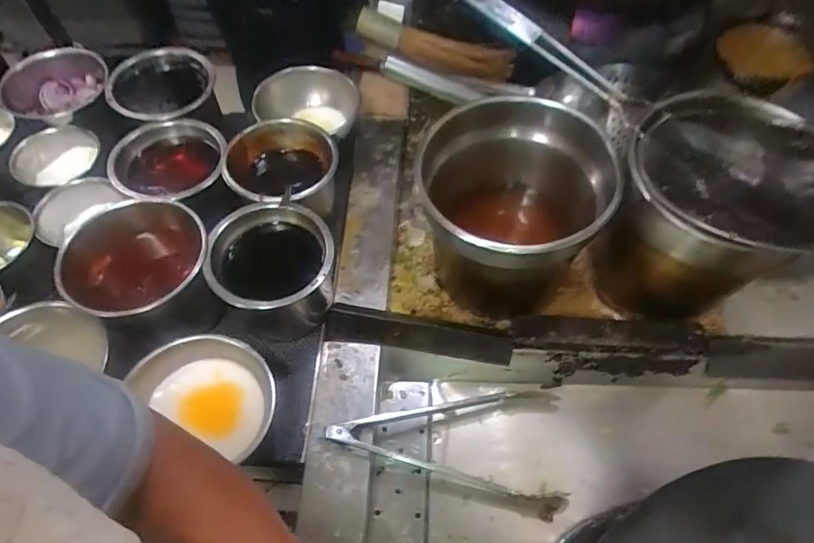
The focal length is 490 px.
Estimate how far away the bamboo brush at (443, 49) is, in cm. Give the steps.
Edges: (355, 25), (511, 71)
Real size parallel to the image plane ≈ 29.3 cm
Apparent size = sqrt((511 - 355)^2 + (71 - 25)^2) = 163 px
Depth = focal length * real size / apparent size = 490 * 29.3 / 163 = 88.1 cm
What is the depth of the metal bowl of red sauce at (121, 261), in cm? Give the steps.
Edges: (55, 260), (204, 260)
Real size parallel to the image plane ≈ 19.2 cm
Apparent size = 204 - 55 = 149 px
Depth = focal length * real size / apparent size = 490 * 19.2 / 149 = 63.1 cm
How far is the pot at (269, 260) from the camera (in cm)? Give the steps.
Edges: (202, 267), (333, 267)
Real size parallel to the image plane ≈ 17.2 cm
Apparent size = 333 - 202 = 131 px
Depth = focal length * real size / apparent size = 490 * 17.2 / 131 = 64.3 cm
